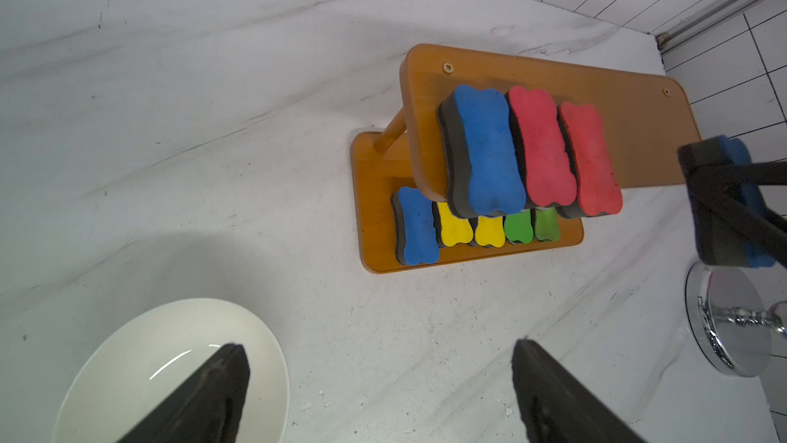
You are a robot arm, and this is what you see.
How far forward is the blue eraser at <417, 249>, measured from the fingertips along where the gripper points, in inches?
about 6.4 inches
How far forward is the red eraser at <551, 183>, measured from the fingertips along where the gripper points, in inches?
about 3.7 inches
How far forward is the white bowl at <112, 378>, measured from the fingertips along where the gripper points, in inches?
about 2.1 inches
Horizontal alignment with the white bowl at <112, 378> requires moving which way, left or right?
left
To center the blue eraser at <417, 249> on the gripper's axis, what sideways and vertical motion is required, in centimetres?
right 4.3 centimetres and down 9.2 centimetres
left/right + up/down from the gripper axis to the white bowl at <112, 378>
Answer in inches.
left 6.4 inches and down 3.9 inches
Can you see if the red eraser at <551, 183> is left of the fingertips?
no
